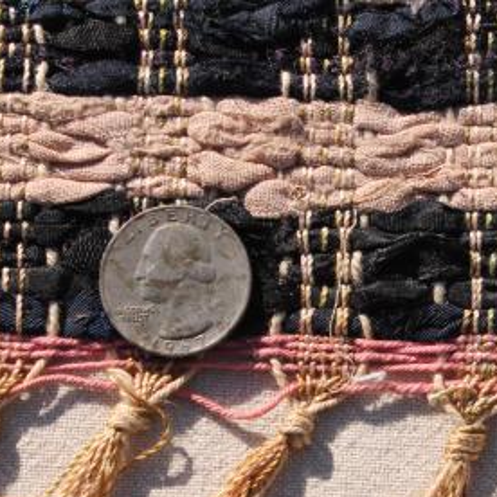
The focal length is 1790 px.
Operator: How wide should I open the fingers to get around the coin with washington profile located at (175, 280)?
A) 7.4 cm B) 2.4 cm C) 1.4 cm D) 4.2 cm
Robot: B) 2.4 cm
Operator: How far away from the viewer does the coin with washington profile located at (175, 280) sit?
A) 29.0 cm B) 16.1 cm
Robot: A) 29.0 cm
